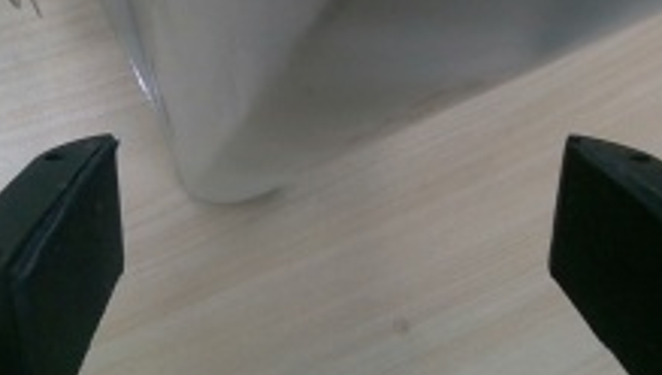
Between the surface at (x=228, y=207) and the surface at (x=615, y=185), the one that lies farther from the camera is the surface at (x=228, y=207).
Seen from the camera, of the surface at (x=191, y=182) and the surface at (x=488, y=198) the further one is the surface at (x=488, y=198).
By my estimate, the surface at (x=569, y=316) is 274 mm from the camera.
